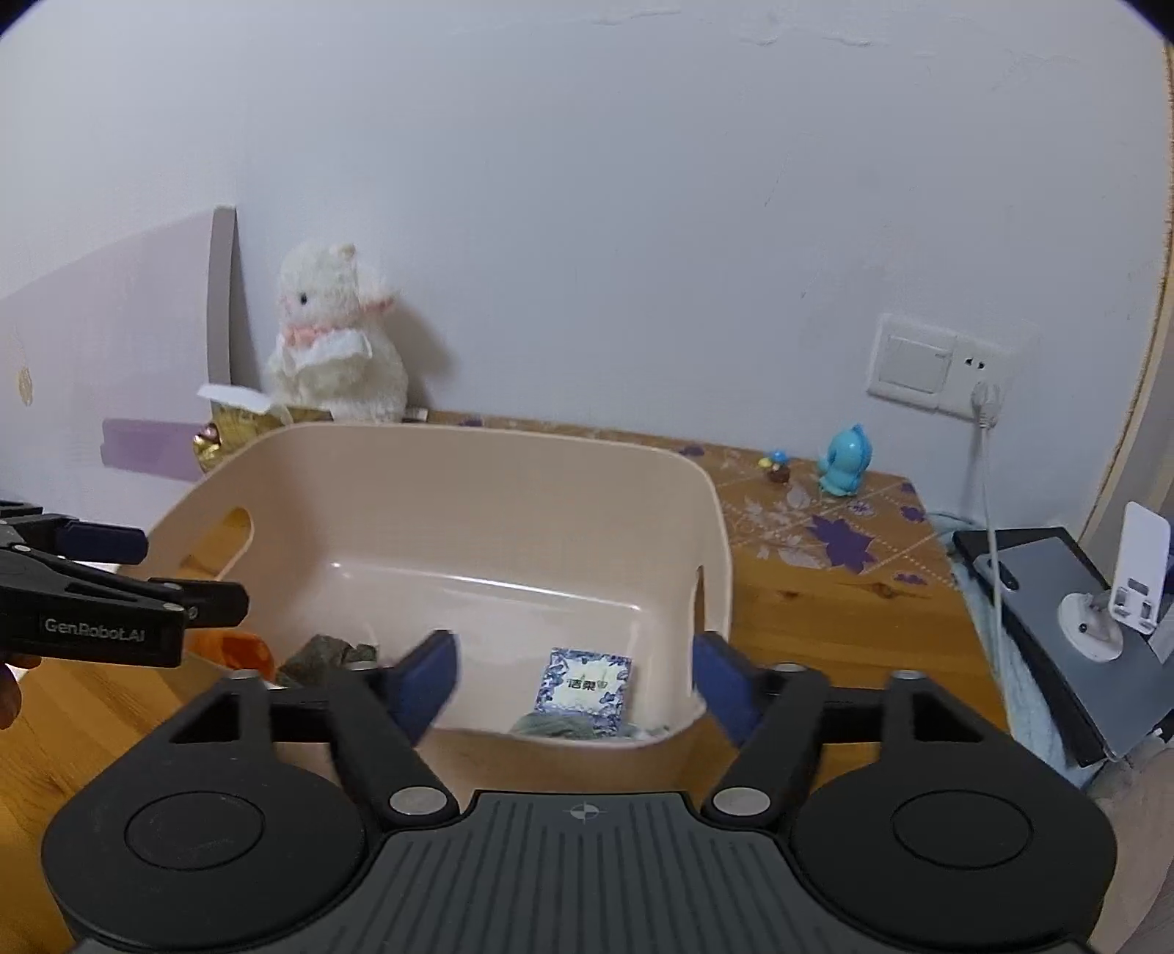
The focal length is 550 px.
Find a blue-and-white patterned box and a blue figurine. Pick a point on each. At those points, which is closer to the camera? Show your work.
Blue-and-white patterned box: at (585, 684), depth ≈ 28.2 cm
Blue figurine: at (850, 452), depth ≈ 47.2 cm
Depths: 28.2 < 47.2
Answer: blue-and-white patterned box
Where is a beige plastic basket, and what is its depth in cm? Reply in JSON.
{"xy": [527, 544], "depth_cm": 35.5}
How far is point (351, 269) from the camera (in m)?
0.470
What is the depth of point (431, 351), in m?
0.591
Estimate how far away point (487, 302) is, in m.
0.547
